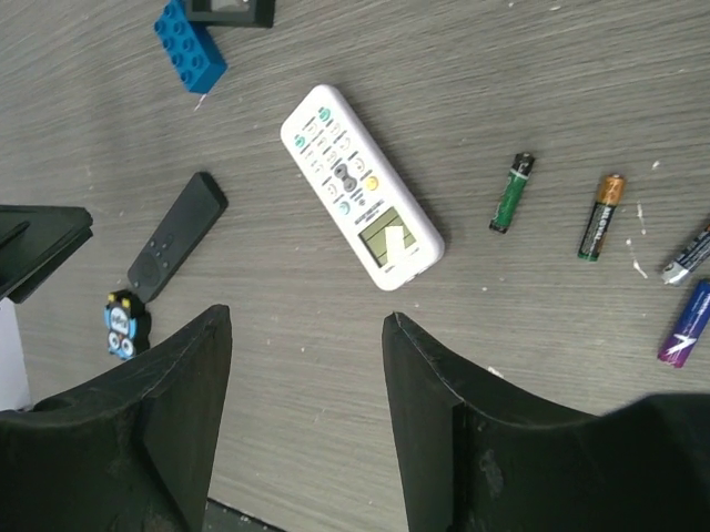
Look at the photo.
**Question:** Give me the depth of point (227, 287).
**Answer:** 39.8 centimetres

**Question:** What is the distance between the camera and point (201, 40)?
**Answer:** 34.5 centimetres

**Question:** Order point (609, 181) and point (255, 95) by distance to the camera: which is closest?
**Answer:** Point (609, 181)

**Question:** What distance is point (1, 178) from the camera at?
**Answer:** 58.0 centimetres

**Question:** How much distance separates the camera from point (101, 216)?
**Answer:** 47.7 centimetres

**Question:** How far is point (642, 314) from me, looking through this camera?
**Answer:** 25.0 centimetres

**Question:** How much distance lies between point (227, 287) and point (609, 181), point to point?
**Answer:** 28.5 centimetres

